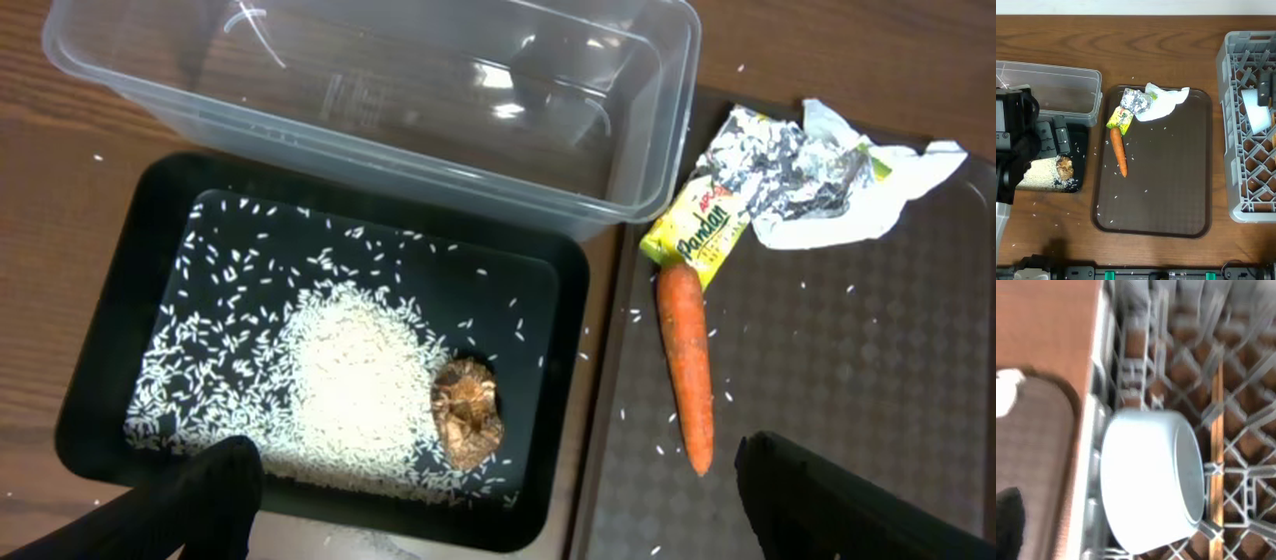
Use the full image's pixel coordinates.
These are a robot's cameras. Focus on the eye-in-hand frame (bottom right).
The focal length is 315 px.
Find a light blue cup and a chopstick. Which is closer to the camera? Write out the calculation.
Light blue cup: pixel (1149, 482), depth ≈ 22.0 cm
Chopstick: pixel (1215, 458), depth ≈ 32.0 cm
Comparison: 22.0 < 32.0
Answer: light blue cup
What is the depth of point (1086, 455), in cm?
24.4
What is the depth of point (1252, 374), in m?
0.35
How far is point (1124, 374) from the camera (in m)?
0.35
